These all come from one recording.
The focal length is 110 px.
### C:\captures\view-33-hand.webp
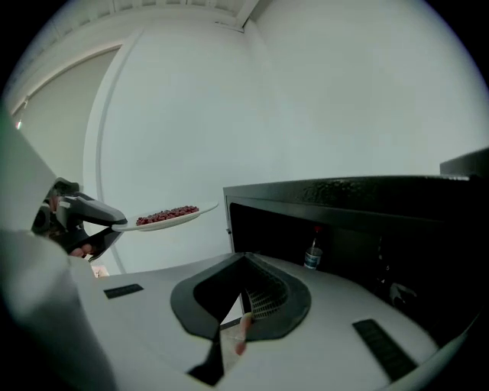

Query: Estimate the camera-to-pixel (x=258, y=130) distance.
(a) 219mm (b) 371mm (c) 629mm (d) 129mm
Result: c
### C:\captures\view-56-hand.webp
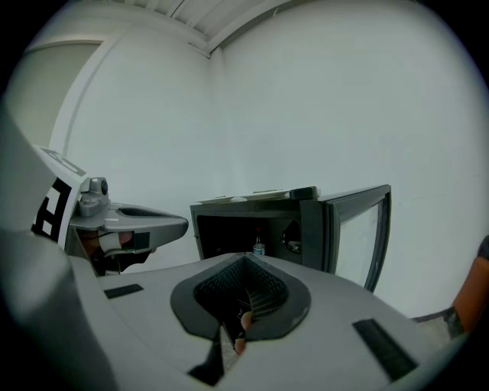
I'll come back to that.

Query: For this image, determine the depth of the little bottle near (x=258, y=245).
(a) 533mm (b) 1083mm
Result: a
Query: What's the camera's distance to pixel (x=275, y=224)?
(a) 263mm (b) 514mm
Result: b
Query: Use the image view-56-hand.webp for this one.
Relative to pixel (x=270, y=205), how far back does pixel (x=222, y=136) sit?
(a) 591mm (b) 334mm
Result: a
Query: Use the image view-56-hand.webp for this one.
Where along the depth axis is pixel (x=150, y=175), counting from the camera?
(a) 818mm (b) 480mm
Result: b
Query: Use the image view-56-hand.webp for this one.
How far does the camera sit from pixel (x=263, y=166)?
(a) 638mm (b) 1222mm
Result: a
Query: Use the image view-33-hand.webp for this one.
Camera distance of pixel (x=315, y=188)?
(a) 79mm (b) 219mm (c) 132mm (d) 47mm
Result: a
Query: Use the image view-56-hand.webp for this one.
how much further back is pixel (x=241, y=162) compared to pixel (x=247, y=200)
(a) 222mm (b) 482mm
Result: b
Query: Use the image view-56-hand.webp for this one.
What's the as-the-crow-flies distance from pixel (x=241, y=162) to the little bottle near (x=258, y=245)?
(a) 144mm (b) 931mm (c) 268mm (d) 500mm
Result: d
